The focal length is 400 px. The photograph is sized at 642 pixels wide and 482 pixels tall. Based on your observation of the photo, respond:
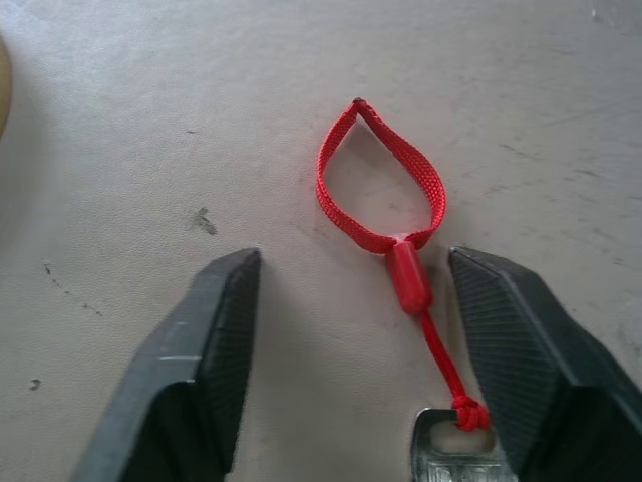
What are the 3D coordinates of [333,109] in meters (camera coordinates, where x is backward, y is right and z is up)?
(-0.123, 0.004, 0.041)

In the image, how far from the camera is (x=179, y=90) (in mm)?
124

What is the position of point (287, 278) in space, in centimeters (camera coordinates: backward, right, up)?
(-10.4, -0.9, -1.0)

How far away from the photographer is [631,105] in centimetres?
12.9

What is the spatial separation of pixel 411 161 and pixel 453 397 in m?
0.064

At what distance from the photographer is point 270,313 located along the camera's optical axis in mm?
101

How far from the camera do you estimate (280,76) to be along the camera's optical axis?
0.127 meters

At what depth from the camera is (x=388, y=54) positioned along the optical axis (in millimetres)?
132

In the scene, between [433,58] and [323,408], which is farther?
[433,58]

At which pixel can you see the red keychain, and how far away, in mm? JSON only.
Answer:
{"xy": [386, 196], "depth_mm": 114}

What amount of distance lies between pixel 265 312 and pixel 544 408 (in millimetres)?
63

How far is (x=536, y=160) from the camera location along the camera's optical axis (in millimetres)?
121

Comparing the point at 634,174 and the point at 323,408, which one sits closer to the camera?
the point at 323,408

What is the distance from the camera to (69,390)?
92 millimetres

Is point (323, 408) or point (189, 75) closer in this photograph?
point (323, 408)

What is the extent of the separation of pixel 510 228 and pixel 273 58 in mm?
91

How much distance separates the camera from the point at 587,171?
12.0 cm
